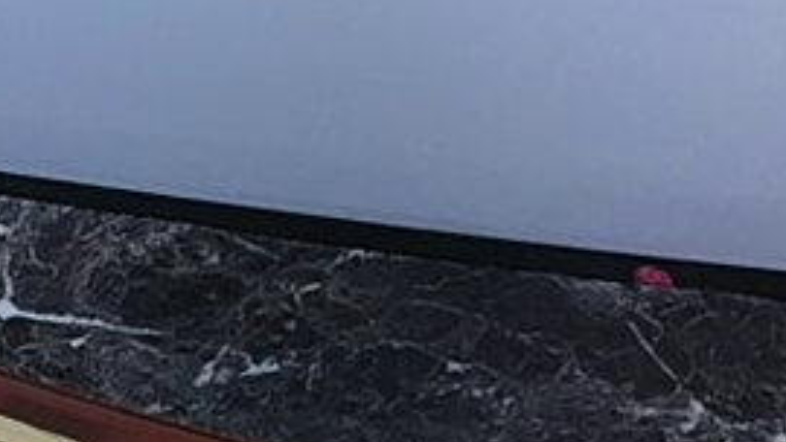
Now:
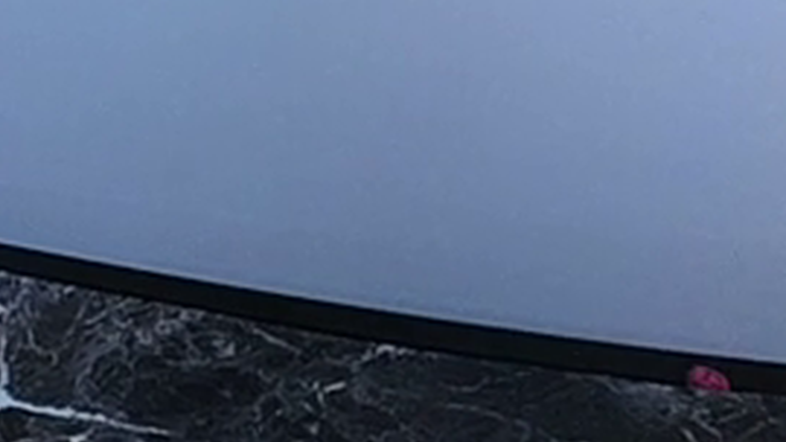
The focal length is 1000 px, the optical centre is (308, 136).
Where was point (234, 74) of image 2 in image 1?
[213, 4]
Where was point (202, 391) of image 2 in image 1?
[190, 295]
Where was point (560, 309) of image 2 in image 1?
[516, 215]
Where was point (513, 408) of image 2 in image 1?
[472, 303]
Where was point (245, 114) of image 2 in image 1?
[224, 41]
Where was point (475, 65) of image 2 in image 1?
out of view
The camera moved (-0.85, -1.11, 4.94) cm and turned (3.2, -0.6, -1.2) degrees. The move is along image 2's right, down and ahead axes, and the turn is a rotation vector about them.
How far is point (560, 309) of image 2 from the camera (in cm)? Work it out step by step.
Match in image 1: (516, 215)
Lens distortion: too large to triangulate
Estimated depth ≈ 48.8 cm
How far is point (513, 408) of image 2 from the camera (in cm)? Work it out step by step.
Match in image 1: (472, 303)
Lens distortion: too large to triangulate
Estimated depth ≈ 44.5 cm
